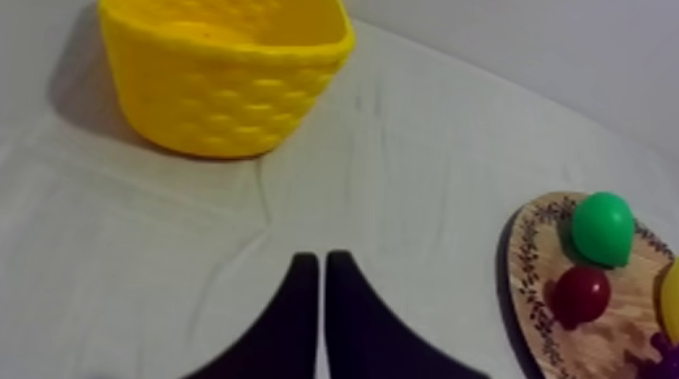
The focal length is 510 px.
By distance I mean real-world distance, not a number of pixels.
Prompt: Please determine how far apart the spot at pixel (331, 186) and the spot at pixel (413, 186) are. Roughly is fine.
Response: 3 in

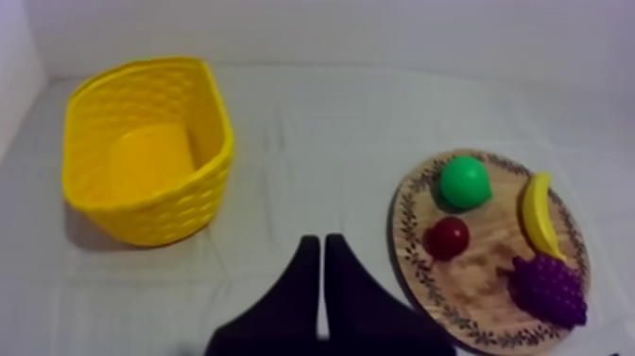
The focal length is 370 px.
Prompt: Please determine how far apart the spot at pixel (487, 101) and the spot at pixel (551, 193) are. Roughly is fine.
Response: 10 in

